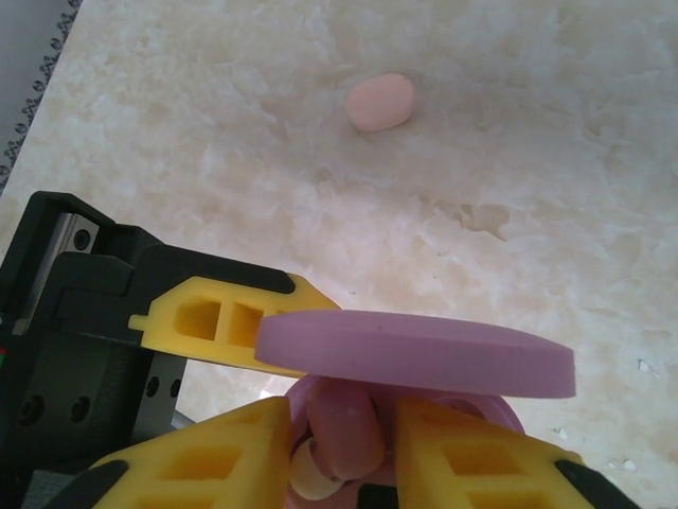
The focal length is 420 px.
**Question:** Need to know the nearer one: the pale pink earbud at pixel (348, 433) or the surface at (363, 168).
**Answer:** the pale pink earbud at pixel (348, 433)

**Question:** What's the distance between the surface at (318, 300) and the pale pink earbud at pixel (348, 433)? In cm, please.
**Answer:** 3.6 centimetres

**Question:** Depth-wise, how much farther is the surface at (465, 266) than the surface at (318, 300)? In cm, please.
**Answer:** 23.6 centimetres

